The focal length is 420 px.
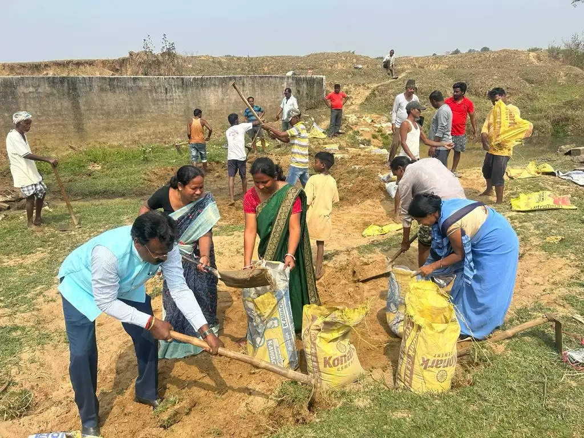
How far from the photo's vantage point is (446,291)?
12.3 feet

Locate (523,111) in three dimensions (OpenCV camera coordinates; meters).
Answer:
(9.33, -4.33, 16.91)

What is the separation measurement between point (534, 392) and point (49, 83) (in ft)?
44.3

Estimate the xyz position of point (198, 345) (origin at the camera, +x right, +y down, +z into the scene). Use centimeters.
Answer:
(-59, 80, 266)

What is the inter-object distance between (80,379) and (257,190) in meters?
1.89

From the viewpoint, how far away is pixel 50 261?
5832mm

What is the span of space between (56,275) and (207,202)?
3069 mm

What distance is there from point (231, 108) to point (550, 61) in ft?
69.7

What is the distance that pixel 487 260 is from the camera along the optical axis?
3295 millimetres

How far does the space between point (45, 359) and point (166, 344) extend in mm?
1184

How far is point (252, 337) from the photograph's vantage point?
3.40 metres

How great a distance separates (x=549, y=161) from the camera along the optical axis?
30.7 ft

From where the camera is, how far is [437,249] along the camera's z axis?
3.46 metres

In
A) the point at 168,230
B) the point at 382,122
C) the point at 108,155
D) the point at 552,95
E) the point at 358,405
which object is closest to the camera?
the point at 168,230

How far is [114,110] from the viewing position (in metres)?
12.9

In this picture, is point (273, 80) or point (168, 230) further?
point (273, 80)

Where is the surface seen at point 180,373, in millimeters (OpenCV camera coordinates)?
(-954, 1319, 3586)

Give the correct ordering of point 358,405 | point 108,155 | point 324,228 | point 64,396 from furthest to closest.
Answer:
point 108,155
point 324,228
point 64,396
point 358,405

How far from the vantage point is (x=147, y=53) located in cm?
1900

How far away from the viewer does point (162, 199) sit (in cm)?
361

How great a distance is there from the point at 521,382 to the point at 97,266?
2871 millimetres

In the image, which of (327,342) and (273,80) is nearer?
(327,342)

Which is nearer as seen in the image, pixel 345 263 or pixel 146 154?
pixel 345 263
